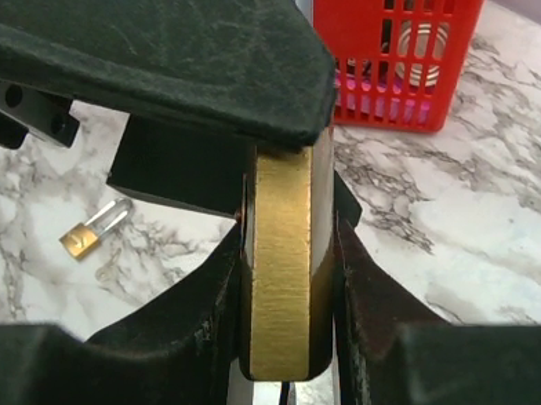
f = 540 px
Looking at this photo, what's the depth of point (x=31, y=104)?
14.7 centimeters
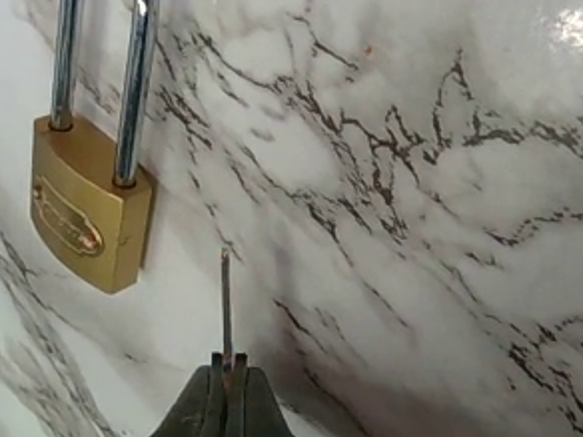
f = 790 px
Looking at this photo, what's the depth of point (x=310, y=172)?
12.6 centimeters
